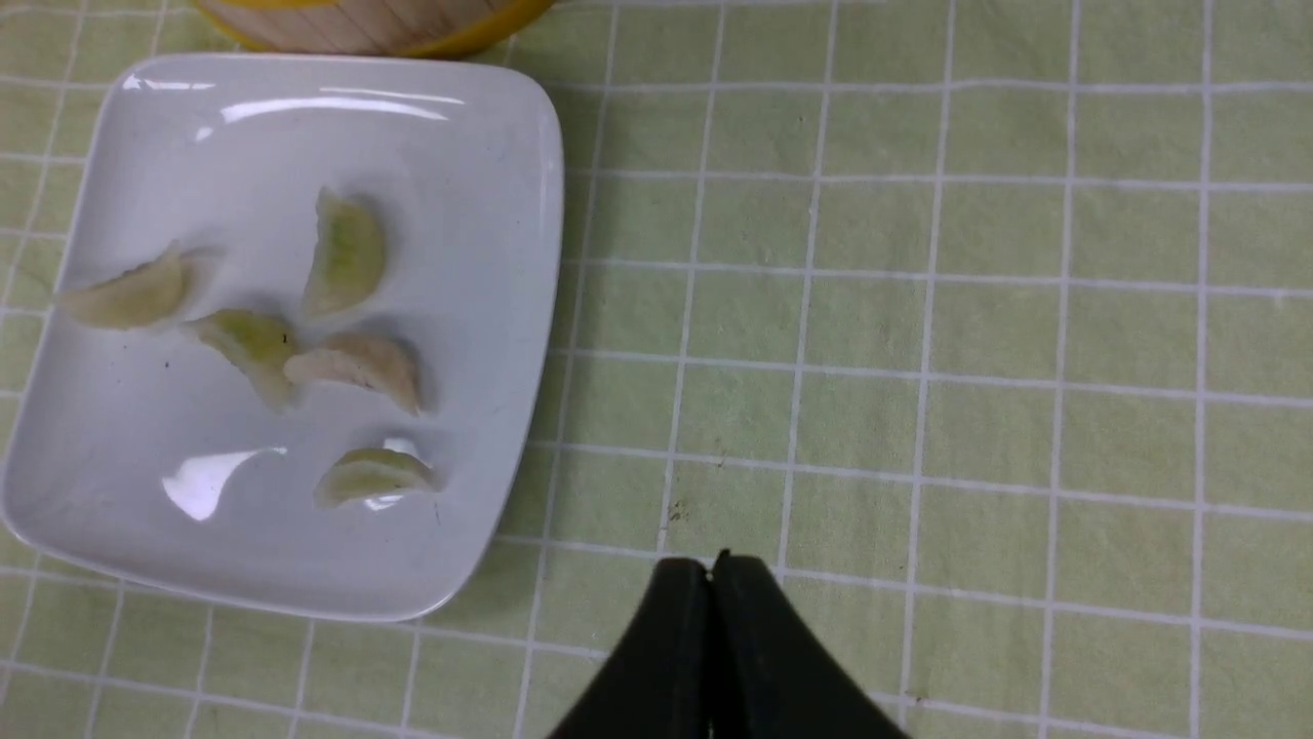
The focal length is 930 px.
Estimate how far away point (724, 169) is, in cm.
38.7
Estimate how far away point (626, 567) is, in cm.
36.4
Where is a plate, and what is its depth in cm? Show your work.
Pixel: (161, 475)
Endpoints: (229, 602), (357, 59)
Size in pixels = sqrt((357 - 229)**2 + (602 - 59)**2) = 558 px
True size ~ 23.8 cm
Depth = focal length * true size / size in pixels = 930 * 23.8 / 558 = 39.7 cm
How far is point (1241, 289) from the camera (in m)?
0.337
